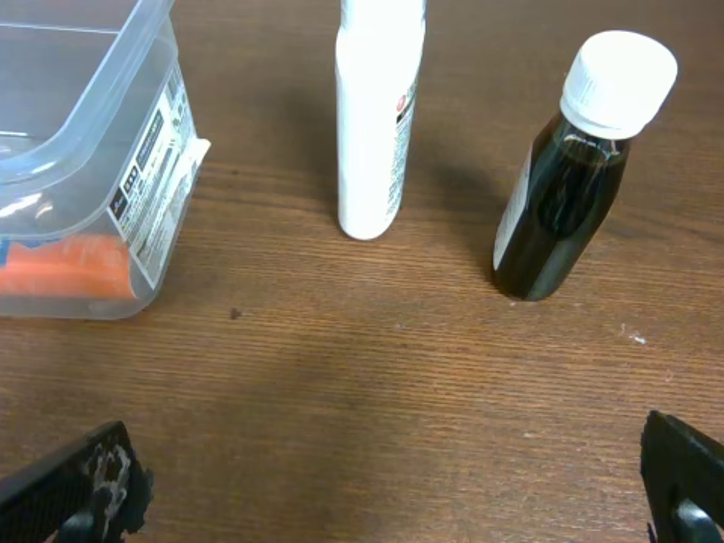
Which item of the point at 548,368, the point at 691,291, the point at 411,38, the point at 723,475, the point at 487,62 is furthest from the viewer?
the point at 487,62

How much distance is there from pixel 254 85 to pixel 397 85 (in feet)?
0.574

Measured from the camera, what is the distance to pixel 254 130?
294mm

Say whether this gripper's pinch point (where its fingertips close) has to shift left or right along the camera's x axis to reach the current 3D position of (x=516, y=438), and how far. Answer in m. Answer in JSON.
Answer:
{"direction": "right", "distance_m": 0.061}

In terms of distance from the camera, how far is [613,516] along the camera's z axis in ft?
0.589

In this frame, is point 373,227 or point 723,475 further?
point 373,227

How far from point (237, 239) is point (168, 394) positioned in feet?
0.272

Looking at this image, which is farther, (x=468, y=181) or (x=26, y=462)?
(x=468, y=181)

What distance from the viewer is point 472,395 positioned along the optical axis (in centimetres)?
20.5

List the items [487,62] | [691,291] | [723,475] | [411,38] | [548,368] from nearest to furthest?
[723,475] < [411,38] < [548,368] < [691,291] < [487,62]

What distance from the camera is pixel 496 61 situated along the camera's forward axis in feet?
1.116

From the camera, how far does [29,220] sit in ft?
0.462

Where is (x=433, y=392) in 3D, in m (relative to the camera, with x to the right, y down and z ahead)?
(0.030, 0.051, 0.205)

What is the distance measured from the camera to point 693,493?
7.1cm

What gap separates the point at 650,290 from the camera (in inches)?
9.29

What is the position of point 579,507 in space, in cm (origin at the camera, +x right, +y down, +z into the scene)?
(8.2, 8.8, 18.1)

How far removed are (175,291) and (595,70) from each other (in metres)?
0.193

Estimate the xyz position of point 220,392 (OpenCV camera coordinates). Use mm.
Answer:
(-58, 50, 204)

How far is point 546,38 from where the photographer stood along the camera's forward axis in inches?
14.09

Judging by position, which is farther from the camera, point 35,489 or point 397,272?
point 397,272

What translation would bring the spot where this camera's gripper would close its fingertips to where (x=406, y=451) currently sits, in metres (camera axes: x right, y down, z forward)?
(0.016, 0.036, 0.097)

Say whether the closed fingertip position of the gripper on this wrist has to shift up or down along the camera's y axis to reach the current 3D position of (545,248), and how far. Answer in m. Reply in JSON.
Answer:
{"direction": "up", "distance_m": 0.044}

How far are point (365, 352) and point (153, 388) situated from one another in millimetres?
90

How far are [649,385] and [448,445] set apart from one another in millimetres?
93

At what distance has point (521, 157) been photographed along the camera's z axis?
0.939 feet

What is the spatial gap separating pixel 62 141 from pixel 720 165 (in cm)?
33.5

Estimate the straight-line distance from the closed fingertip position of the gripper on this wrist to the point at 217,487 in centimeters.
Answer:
11.4
